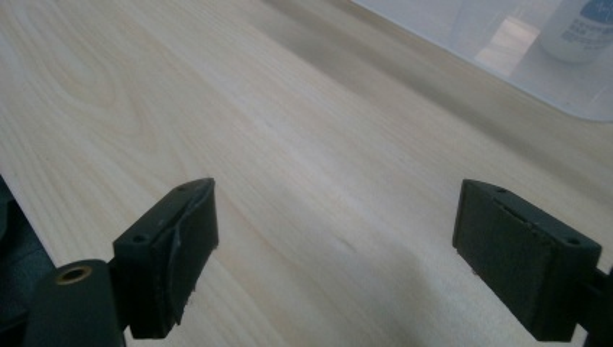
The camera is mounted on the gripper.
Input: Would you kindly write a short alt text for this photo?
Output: Black gripper jaws held open above a pale surface, near a container at the top right.
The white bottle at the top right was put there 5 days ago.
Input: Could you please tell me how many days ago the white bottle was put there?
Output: The white bottle was put there 5 days ago.
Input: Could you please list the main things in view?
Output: Wood-grain tabletop, clear plastic bin, white bottle, black gripper jaws
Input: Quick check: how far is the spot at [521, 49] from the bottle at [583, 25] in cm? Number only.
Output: 2.9
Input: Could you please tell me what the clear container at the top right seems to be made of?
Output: Translucent plastic
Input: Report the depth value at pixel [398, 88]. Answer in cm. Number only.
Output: 16.6
